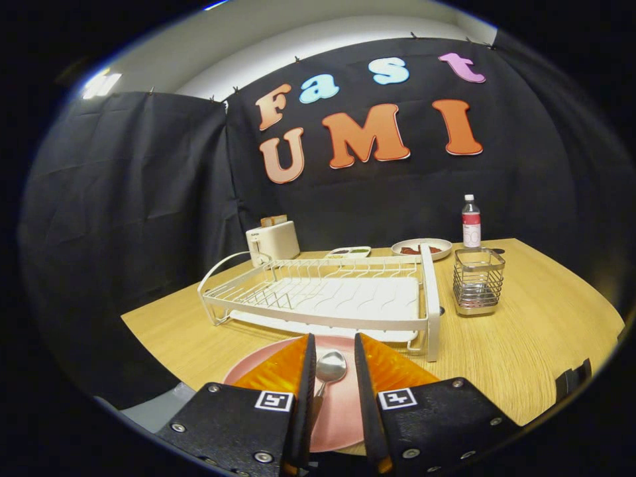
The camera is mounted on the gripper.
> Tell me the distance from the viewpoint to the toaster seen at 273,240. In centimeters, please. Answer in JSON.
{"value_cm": 70.4}
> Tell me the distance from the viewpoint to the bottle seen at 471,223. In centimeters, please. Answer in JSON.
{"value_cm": 53.4}
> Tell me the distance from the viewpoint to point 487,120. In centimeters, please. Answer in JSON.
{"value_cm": 52.8}
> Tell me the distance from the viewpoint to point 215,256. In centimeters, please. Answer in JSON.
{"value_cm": 111.0}
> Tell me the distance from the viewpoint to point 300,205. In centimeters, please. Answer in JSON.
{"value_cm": 101.7}
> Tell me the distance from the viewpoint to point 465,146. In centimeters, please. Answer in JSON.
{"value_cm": 61.7}
